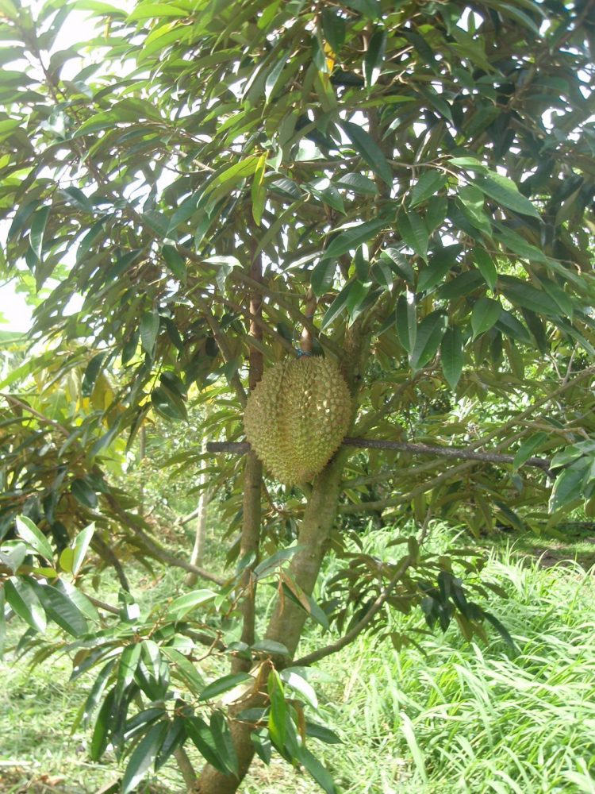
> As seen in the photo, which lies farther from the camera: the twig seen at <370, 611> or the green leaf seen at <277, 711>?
twig
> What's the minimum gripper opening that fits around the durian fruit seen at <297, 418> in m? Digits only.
0.21
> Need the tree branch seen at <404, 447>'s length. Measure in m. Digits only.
0.70
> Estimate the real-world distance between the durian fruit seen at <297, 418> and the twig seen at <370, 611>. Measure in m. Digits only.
0.55
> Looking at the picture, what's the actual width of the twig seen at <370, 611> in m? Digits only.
0.02
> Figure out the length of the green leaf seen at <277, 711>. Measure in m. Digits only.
0.13
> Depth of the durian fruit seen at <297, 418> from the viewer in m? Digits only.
2.24
